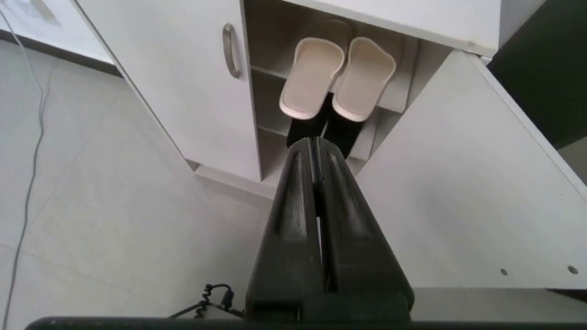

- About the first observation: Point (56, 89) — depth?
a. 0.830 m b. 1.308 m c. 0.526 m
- b. 1.308 m
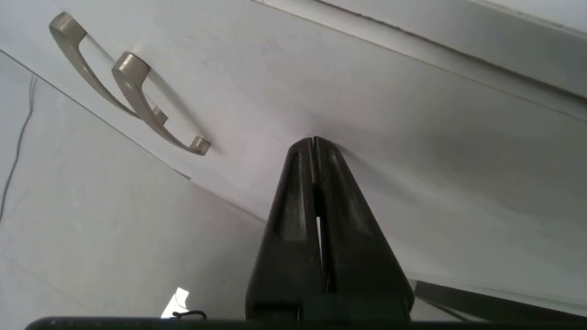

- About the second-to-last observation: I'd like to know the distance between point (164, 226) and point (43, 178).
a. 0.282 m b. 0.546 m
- b. 0.546 m
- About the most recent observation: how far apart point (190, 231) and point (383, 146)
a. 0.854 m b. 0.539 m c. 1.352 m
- a. 0.854 m
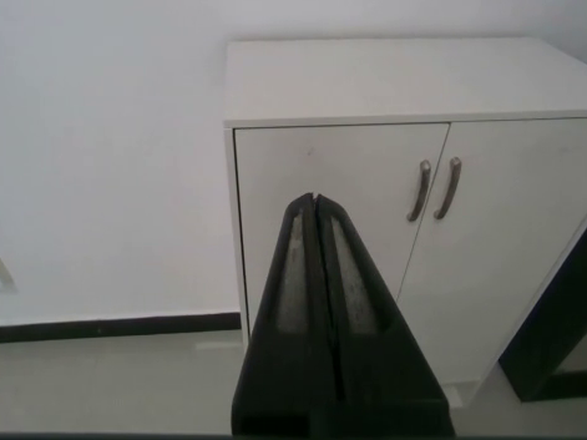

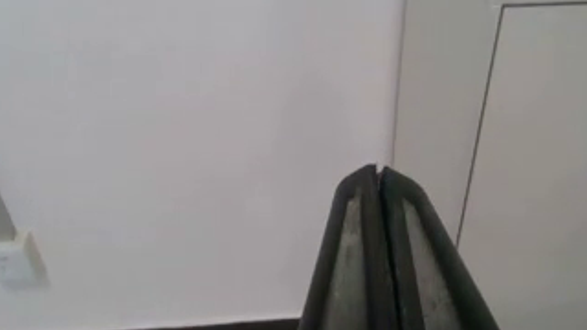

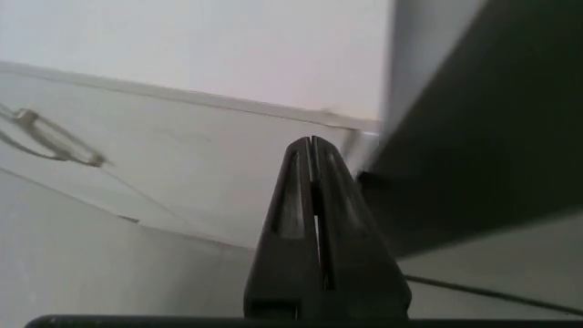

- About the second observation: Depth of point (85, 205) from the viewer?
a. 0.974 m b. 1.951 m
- a. 0.974 m
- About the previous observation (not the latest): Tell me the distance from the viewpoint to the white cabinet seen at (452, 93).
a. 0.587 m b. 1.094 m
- a. 0.587 m
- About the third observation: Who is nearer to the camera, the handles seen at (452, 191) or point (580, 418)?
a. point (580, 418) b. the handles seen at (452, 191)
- b. the handles seen at (452, 191)
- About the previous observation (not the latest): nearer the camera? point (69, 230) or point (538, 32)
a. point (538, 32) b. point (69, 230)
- a. point (538, 32)
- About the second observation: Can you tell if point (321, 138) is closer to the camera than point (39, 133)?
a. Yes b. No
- a. Yes
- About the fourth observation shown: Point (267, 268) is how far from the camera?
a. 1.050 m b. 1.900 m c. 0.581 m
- a. 1.050 m
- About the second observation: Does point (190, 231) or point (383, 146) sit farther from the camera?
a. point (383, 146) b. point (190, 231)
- b. point (190, 231)
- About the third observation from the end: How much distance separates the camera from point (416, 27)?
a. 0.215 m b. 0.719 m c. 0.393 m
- b. 0.719 m
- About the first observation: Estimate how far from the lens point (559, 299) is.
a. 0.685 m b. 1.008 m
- b. 1.008 m
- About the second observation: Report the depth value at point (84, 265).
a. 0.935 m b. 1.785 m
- a. 0.935 m
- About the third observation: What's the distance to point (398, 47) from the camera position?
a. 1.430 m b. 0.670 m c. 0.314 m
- b. 0.670 m
